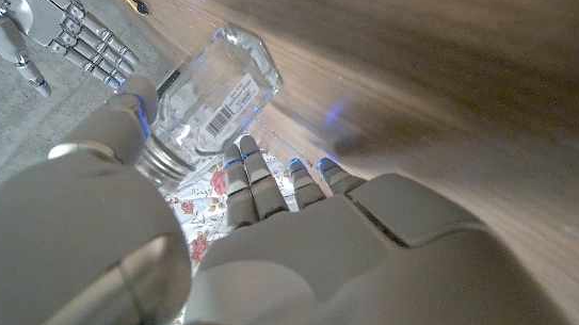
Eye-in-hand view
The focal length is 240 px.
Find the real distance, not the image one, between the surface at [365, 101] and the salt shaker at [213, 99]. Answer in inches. about 3.1 inches
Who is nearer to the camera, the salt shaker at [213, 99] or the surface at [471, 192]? the surface at [471, 192]
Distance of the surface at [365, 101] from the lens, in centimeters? about 10.4 centimeters
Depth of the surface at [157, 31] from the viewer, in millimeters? about 428 millimeters
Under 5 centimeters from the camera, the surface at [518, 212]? no
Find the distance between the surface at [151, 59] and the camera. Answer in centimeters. about 86.8 centimeters
